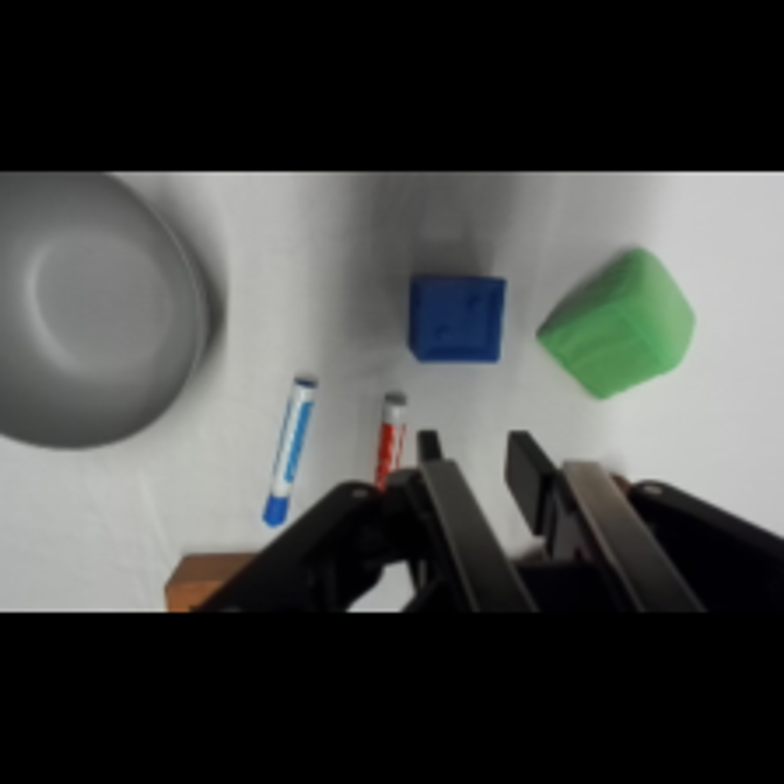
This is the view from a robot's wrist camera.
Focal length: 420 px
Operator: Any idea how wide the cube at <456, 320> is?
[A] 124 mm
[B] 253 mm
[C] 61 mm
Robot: C
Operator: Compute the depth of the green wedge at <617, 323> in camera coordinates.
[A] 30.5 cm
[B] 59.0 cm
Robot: A
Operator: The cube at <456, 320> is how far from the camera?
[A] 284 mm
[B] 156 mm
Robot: A
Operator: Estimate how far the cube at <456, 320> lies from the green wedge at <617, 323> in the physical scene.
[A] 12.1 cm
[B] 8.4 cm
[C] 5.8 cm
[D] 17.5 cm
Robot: A
